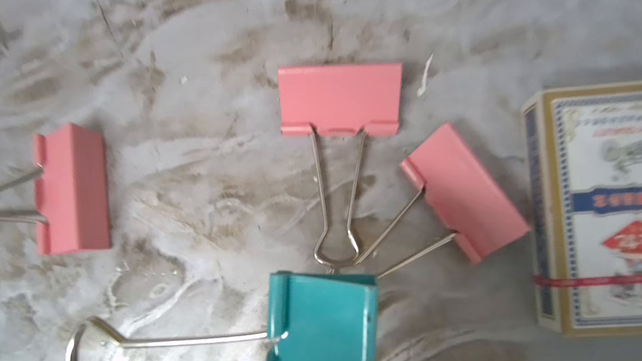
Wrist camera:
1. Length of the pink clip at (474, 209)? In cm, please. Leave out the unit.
4.9
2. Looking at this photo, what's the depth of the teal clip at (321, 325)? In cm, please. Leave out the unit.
8.5
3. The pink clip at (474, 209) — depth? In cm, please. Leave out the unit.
15.3
